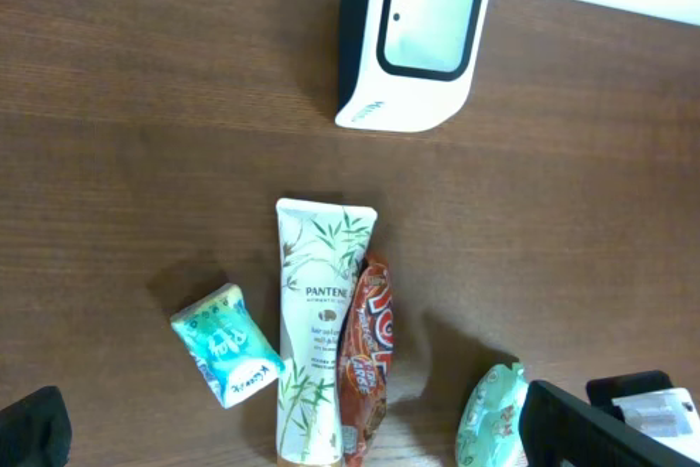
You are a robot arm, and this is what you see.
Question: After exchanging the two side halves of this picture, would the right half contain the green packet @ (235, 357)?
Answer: yes

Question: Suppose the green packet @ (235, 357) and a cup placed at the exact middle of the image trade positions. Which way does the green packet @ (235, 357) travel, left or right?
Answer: right

